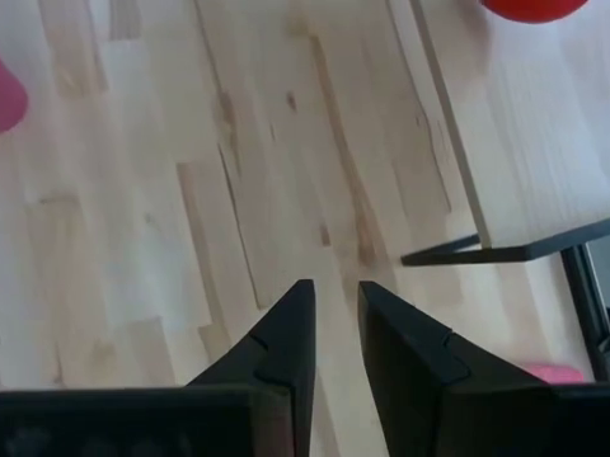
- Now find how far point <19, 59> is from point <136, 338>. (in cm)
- Estimated: 27.6 centimetres.
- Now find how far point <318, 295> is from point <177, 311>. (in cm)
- Estimated: 13.6 centimetres.
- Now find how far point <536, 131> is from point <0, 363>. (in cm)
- Estimated: 47.6 centimetres.
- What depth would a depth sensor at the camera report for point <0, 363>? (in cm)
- It's roughly 34.7 centimetres from the lens.
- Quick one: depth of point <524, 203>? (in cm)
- It's roughly 30.5 centimetres from the lens.
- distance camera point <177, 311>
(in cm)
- Its depth is about 38.3 centimetres.
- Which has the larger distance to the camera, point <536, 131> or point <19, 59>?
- Point <19, 59>.
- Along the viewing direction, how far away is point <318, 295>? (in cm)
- It's roughly 41.5 centimetres from the lens.
